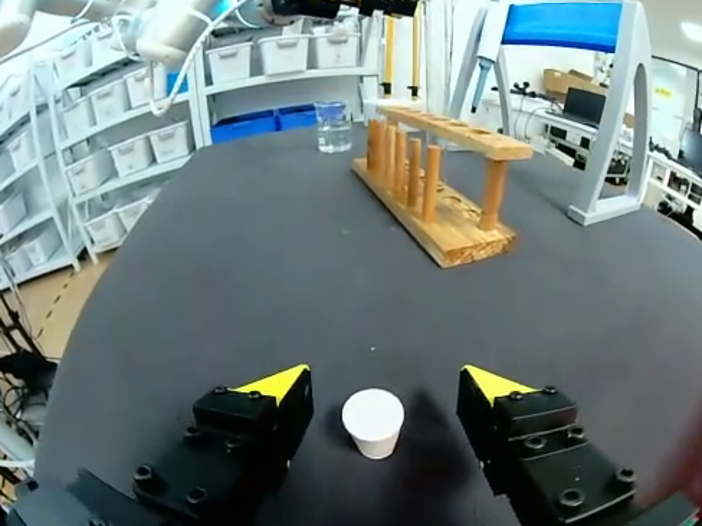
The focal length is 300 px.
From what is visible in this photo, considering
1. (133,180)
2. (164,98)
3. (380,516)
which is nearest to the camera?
(380,516)

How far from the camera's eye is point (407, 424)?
11.4 cm

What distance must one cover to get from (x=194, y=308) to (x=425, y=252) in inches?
6.66

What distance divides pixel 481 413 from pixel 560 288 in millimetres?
142

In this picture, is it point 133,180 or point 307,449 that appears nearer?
point 307,449

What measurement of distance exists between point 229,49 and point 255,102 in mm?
690

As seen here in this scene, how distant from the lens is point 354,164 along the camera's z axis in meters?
0.387

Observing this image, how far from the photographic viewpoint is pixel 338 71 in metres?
1.626

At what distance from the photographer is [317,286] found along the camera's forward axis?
19.6 centimetres

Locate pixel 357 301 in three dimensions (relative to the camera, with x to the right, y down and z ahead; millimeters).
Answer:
(4, 23, 182)

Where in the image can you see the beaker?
(334, 127)

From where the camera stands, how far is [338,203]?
1.003ft

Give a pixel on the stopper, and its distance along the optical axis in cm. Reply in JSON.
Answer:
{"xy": [374, 423], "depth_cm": 9.1}

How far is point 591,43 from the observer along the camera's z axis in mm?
191

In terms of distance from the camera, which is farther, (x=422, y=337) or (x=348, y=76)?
(x=348, y=76)

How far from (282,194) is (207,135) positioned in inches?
66.23

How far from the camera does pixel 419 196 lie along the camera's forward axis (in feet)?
0.880

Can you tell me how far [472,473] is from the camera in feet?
0.294

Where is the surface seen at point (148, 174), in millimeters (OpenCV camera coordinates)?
(-1372, -576, 1642)
